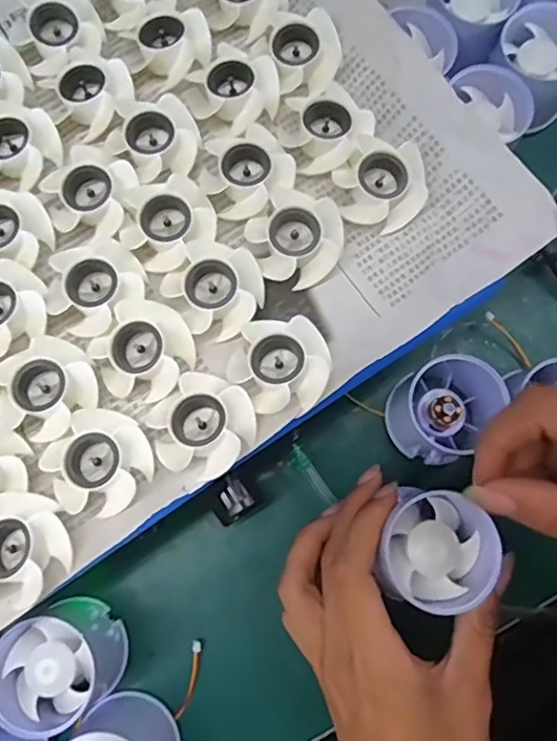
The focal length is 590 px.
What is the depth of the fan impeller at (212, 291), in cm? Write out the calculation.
Edges: (160, 291), (265, 291)
True span ≈ 4.7 cm
Apparent span = 265 - 160 = 105 px
Depth = focal length · true span / apparent span = 590 · 4.7 / 105 = 26.4 cm
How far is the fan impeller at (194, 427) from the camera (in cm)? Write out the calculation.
Edges: (240, 387), (167, 469)
True span ≈ 4.7 cm
Apparent span = √((240 - 167)² + (469 - 387)²) = 110 px
Depth = focal length · true span / apparent span = 590 · 4.7 / 110 = 25.2 cm
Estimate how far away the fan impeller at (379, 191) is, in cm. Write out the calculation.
Edges: (381, 140), (381, 235)
True span ≈ 4.5 cm
Apparent span = 235 - 140 = 95 px
Depth = focal length · true span / apparent span = 590 · 4.5 / 95 = 27.9 cm
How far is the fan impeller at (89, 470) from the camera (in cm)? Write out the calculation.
Edges: (38, 463), (155, 463)
True span ≈ 4.9 cm
Apparent span = 155 - 38 = 117 px
Depth = focal length · true span / apparent span = 590 · 4.9 / 117 = 24.7 cm
